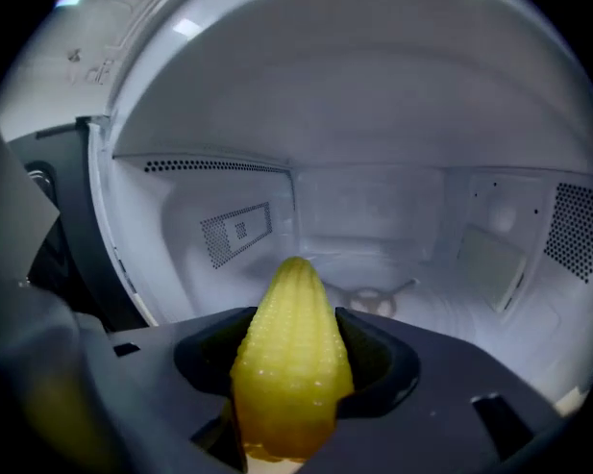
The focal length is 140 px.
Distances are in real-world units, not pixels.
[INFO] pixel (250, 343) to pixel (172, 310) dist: 6.2 cm.
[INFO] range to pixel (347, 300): 18.0 cm.
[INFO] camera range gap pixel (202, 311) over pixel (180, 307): 2.2 cm.
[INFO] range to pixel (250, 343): 6.2 cm.
